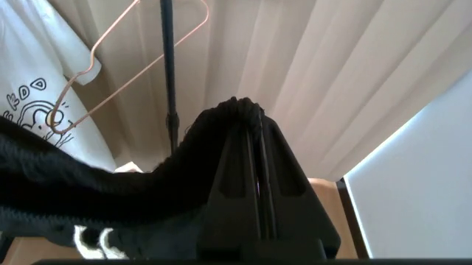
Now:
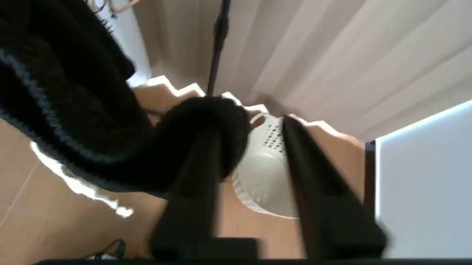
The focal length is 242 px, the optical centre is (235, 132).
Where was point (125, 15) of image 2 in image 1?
[84, 123]
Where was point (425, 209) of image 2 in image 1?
[406, 234]
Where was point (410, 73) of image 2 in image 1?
[347, 116]
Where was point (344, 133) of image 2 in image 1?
[314, 178]
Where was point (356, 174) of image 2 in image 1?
[337, 216]
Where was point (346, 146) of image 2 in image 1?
[319, 189]
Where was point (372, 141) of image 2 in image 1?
[341, 179]
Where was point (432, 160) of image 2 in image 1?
[394, 185]
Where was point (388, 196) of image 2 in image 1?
[371, 229]
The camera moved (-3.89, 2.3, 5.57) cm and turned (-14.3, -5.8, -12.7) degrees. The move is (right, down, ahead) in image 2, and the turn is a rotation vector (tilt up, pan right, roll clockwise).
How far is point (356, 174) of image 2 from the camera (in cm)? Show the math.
Same point in image 1: (337, 216)
Lens distortion: small
Corrected for the turn = (337, 216) rotated by (14.3, 5.8, 12.7) degrees = (345, 177)
Shift in x = 345 − 356 = -11 px
Pixels from centre = 345 − 235 = 110 px
Depth = (focal length × move right − pixels from centre × move ahead) ÷ shift = (242 × (-3.89) − 110 × 5.57) ÷ (-11) = (-941.38 − 612.7) ÷ (-11) = -1554.08 ÷ (-11) = 141.3 cm
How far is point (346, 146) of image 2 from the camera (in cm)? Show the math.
Same point in image 1: (319, 189)
Lens distortion: small
Corrected for the turn = (319, 189) rotated by (14.3, 5.8, 12.7) degrees = (336, 149)
Shift in x = 336 − 346 = -10 px
Pixels from centre = 336 − 235 = 101 px
Depth = (focal length × move right − pixels from centre × move ahead) ÷ shift = (242 × (-3.89) − 101 × 5.57) ÷ (-10) = (-941.38 − 562.57) ÷ (-10) = -1503.95 ÷ (-10) = 150.4 cm
